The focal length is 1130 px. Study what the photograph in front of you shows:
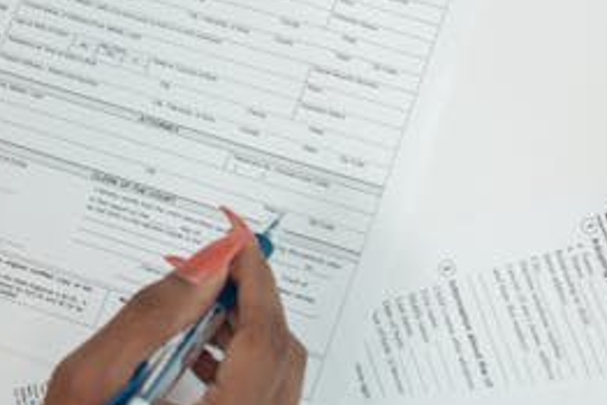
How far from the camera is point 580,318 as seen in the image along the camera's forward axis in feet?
2.02

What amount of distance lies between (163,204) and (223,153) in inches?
1.8

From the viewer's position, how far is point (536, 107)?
26.0 inches

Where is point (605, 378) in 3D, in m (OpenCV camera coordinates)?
(0.16, 0.09, 0.61)

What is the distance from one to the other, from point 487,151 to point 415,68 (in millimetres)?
65

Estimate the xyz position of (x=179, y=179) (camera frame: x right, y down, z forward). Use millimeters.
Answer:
(-72, -13, 657)

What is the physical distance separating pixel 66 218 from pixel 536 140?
274 mm

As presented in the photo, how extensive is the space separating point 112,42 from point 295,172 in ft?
0.46

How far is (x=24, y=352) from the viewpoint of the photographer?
626mm

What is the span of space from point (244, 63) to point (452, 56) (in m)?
0.12

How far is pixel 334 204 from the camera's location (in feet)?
2.12

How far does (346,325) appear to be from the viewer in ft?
2.04

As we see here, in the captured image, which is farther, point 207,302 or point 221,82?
point 221,82

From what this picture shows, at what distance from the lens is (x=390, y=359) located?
0.62 meters

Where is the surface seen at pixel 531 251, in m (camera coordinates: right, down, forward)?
(0.13, 0.03, 0.63)

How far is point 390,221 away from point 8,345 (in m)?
0.23

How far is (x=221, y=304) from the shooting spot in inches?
21.5

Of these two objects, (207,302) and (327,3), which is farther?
(327,3)

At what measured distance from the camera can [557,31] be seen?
26.5 inches

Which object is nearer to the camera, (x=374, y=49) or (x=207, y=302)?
(x=207, y=302)

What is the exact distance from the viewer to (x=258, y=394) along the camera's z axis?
1.69 ft
